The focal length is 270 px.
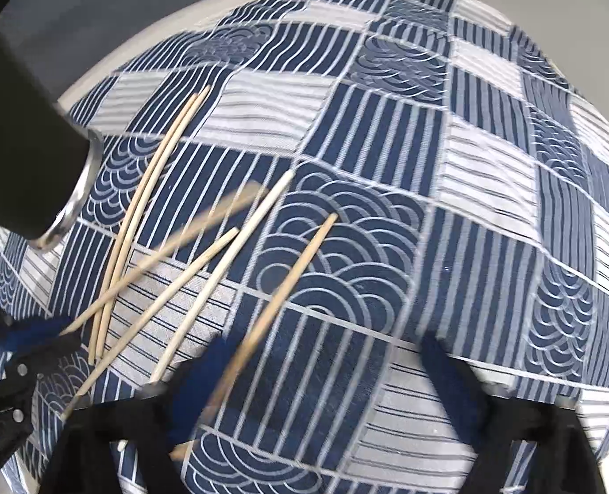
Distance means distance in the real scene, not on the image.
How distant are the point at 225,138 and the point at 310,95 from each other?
0.061m

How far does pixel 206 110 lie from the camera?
0.161 metres

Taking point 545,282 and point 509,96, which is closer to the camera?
point 545,282

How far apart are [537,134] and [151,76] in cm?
33.1

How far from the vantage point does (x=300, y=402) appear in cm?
10.8

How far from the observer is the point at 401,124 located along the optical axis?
0.477 ft

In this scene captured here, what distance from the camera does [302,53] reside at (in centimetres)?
17.2

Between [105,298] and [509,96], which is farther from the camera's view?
[509,96]

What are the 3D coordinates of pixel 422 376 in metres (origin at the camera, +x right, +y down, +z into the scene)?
(0.054, 0.059, 0.106)

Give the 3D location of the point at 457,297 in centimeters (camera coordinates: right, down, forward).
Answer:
(7.4, 2.4, 11.5)

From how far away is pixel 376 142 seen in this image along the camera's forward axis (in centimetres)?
14.2

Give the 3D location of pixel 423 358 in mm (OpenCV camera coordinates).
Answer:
(52, 49, 104)

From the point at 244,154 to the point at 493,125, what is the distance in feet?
0.553

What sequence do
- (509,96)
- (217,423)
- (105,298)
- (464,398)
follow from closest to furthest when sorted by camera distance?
1. (464,398)
2. (217,423)
3. (105,298)
4. (509,96)

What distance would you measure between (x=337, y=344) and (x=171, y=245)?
0.099 meters

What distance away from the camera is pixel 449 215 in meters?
0.127

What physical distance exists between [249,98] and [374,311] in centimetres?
15.2

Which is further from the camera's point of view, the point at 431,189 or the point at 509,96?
the point at 509,96

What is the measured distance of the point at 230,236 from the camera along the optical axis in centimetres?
13.1

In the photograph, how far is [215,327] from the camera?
0.120 m

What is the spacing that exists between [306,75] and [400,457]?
0.234 metres

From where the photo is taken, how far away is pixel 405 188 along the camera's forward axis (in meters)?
0.133

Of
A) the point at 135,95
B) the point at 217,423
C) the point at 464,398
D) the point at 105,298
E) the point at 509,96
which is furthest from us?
the point at 135,95
